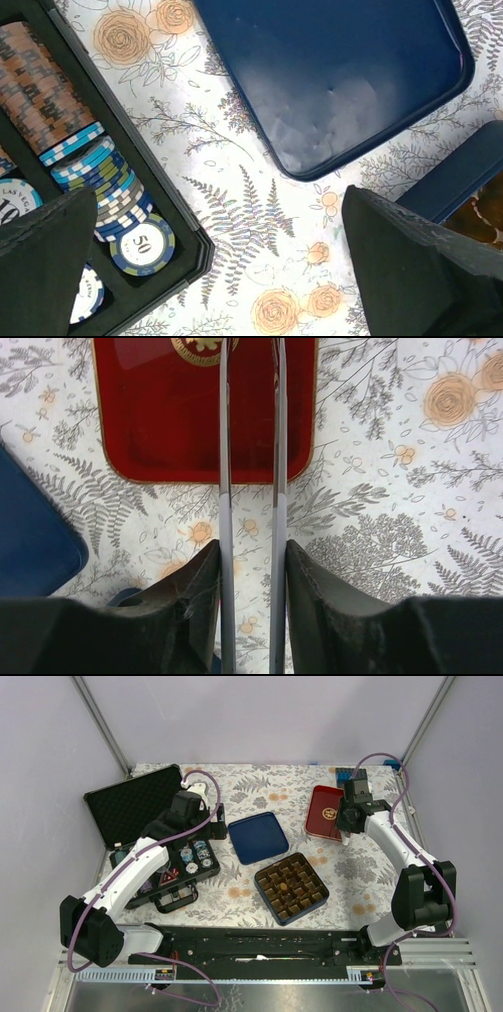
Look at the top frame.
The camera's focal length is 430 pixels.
[request] How far is the blue lid at pixel column 328, row 30 from me, looking through this camera?
[reply] Roughly 33.5 cm.
[request] With respect to the gripper, is the blue lid at pixel column 328, row 30 located on the left or on the right?
[reply] For the blue lid at pixel column 328, row 30, it's right.
